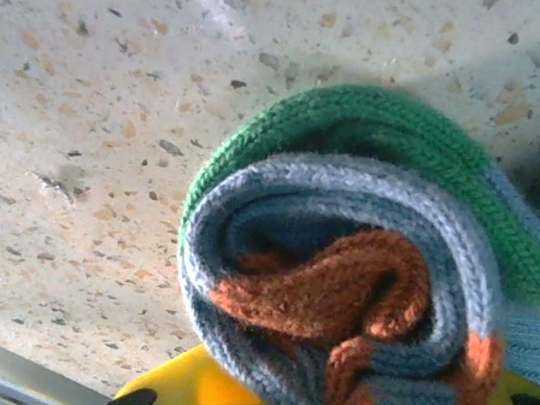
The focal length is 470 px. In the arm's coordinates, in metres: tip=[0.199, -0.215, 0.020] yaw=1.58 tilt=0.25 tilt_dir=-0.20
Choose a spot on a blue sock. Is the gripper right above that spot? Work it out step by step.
Blue sock: pixel (350, 265)
Going straight down, the gripper lands at: (336, 271)
Error right in the picture ≈ 0.003 m
Error up in the picture ≈ 0.032 m
Picture right, in the arm's axes = (cos(yaw), sin(yaw)) = (cos(1.58), sin(1.58)) = (-0.009, 1.000)
Picture up, in the arm's axes = (-sin(yaw), cos(yaw)) = (-1.000, -0.009)
Move = error right × picture right + error up × picture up = 0.003 × (-0.009, 1.000) + 0.032 × (-1.000, -0.009) = (-0.032, 0.003) m
Target = tip + move = (0.199, -0.215) + (-0.032, 0.003) = (0.167, -0.212) m
Length of the move = √((-0.032)² + 0.003²) = 0.032 m
Lined up (within 0.02 m)? 0.032 ≥ 0.02, so no
